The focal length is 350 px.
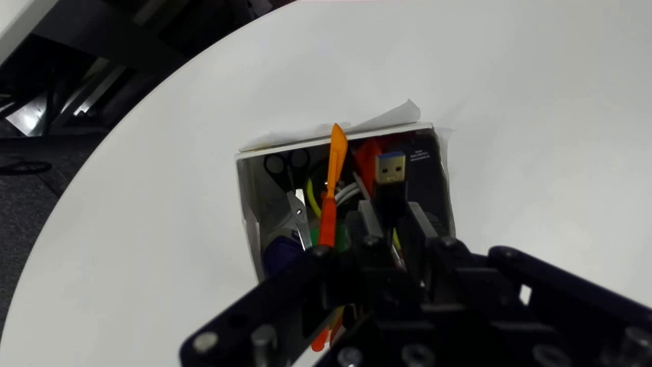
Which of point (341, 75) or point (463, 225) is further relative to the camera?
point (463, 225)

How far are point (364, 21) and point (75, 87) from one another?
666 millimetres

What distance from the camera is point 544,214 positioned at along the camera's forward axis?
0.435m

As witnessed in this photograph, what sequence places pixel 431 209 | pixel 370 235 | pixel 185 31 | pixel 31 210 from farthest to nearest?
pixel 31 210 > pixel 185 31 > pixel 431 209 > pixel 370 235

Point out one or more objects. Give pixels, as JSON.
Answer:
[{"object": "black USB cable", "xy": [390, 193]}]

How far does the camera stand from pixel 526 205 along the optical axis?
431 mm

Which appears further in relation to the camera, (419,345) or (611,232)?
(611,232)

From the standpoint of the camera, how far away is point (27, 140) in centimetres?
53.0

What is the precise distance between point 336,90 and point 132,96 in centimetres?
78.2

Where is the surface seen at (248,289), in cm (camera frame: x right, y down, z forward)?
(-8.6, 12.6, 41.4)

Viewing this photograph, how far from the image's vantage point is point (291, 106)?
387 mm

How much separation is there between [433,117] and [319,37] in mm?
157

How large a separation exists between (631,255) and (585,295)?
0.492 m

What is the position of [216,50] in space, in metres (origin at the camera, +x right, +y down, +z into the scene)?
(-0.111, -0.141, 0.369)

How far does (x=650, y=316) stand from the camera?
90 mm

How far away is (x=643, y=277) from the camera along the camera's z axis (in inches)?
18.18

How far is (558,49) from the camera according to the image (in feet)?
1.322

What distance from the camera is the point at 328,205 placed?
0.291 m
